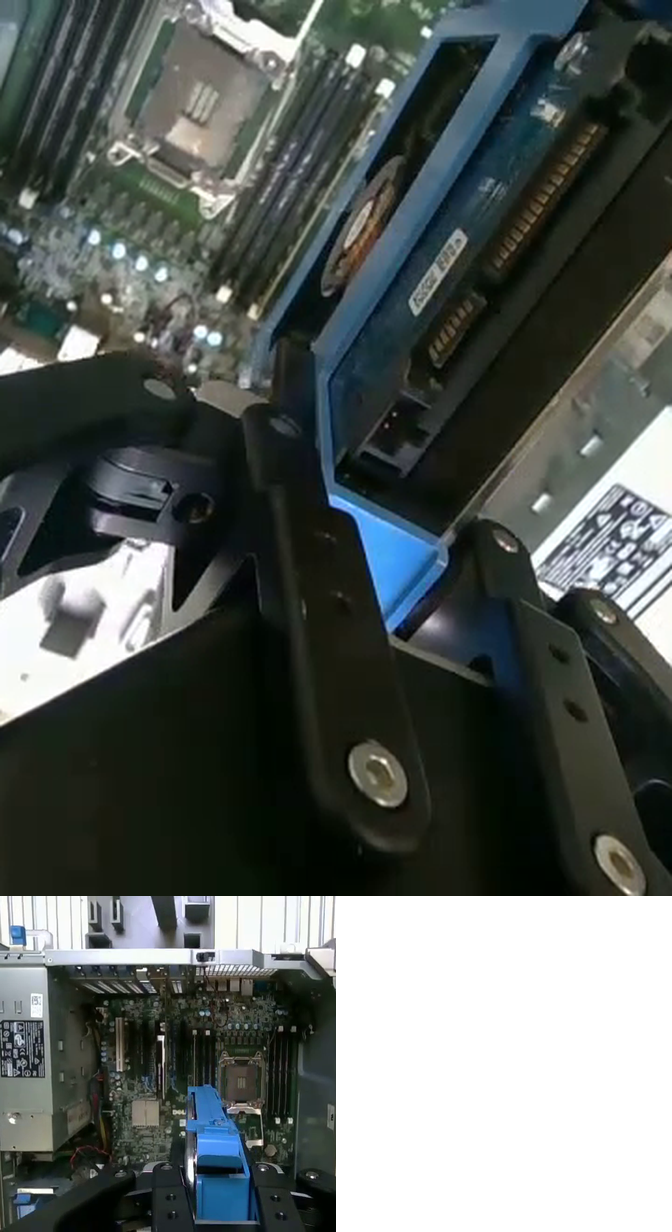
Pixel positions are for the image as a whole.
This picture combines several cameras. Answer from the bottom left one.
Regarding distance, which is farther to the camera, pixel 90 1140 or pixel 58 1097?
pixel 90 1140

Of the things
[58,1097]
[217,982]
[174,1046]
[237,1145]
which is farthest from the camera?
[174,1046]

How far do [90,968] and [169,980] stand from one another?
94mm

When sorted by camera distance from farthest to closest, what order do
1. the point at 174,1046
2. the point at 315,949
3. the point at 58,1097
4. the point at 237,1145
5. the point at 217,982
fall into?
the point at 174,1046
the point at 217,982
the point at 58,1097
the point at 315,949
the point at 237,1145

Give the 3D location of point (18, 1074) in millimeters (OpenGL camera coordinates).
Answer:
(-168, -12, -321)

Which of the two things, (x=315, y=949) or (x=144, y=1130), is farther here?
(x=144, y=1130)

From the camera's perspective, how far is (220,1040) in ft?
1.44

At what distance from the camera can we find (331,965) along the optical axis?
0.28m

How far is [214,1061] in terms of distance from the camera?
442 millimetres

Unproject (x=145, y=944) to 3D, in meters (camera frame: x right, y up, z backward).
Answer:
(-0.037, 0.195, -0.458)

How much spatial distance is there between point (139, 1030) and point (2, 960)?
20.2 cm

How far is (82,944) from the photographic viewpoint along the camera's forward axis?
0.47 m

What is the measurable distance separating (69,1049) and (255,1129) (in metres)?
0.31

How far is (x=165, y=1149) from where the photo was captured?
464mm

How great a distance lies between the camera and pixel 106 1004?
451mm

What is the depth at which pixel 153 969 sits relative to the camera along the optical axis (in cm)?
33.2

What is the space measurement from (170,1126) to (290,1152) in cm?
20.7

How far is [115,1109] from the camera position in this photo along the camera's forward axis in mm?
465

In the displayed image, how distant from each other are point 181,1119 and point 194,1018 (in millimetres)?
166

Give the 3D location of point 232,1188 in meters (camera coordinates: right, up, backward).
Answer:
(0.025, -0.049, -0.107)

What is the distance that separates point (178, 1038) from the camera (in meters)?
0.45

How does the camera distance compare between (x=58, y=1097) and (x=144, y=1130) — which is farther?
(x=144, y=1130)

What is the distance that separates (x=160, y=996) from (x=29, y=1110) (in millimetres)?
247
